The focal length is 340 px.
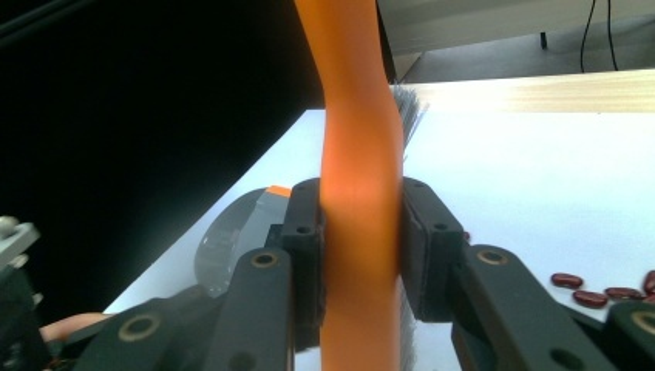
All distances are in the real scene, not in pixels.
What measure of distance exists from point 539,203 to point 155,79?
0.689m

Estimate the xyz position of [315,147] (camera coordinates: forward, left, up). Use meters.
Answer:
(0.472, 0.015, 0.052)

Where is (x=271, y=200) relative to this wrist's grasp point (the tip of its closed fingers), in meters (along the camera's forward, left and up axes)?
(0.297, 0.077, -0.012)

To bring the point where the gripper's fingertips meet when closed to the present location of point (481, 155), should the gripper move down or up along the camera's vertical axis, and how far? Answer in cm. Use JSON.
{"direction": "up", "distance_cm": 3.5}

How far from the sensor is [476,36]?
1.333m

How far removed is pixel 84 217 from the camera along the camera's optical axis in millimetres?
623

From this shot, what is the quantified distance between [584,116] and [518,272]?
31.9 centimetres

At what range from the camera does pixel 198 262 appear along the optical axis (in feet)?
1.101

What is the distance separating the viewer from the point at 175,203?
0.733m

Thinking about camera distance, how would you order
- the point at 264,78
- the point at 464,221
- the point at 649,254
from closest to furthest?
1. the point at 649,254
2. the point at 464,221
3. the point at 264,78

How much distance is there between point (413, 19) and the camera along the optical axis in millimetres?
1432

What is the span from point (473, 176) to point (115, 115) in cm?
63.7

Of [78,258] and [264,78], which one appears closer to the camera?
[78,258]

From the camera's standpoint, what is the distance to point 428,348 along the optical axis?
218 mm

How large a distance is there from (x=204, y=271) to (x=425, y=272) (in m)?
0.293

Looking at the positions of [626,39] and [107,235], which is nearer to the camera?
[107,235]

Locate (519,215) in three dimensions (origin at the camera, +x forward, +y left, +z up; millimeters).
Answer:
(260, -150, -24)

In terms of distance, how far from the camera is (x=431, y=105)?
450 millimetres

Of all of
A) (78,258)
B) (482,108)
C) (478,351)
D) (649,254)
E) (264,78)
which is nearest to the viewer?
(478,351)

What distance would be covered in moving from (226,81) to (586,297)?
0.754 m

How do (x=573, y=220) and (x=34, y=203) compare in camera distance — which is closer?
(x=573, y=220)

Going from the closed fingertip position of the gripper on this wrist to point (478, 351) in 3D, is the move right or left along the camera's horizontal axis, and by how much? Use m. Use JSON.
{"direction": "right", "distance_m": 0.021}

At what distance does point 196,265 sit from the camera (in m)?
0.330

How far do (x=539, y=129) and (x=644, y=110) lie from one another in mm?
89

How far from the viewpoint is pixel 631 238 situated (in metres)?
0.214

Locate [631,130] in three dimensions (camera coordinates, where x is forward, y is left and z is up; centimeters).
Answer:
(27.1, -24.7, 4.4)

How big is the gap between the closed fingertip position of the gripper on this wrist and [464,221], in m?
0.197
